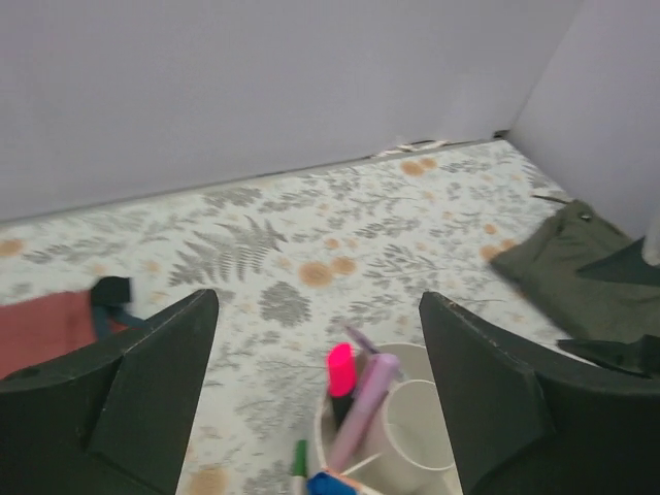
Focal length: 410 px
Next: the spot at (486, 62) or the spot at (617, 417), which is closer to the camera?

The spot at (617, 417).

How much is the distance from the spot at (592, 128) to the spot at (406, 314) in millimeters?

About 500 mm.

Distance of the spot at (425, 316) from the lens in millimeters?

About 143 mm.

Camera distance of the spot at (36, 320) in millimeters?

About 374 mm.

